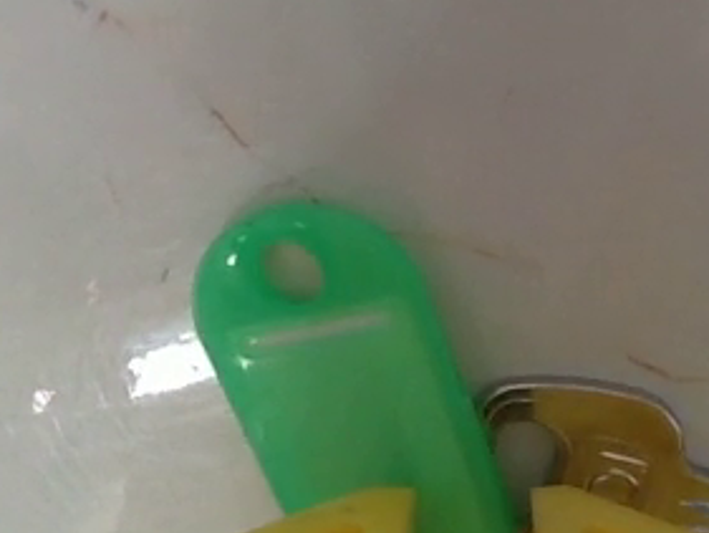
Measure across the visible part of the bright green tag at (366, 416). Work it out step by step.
True size ≈ 2.0 cm
Opposite edges: (263, 466), (457, 374)
Apparent size = √((457 - 263)² + (466 - 374)²) = 215 px
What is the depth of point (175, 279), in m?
0.088
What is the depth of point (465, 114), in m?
0.081
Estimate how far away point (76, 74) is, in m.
0.082
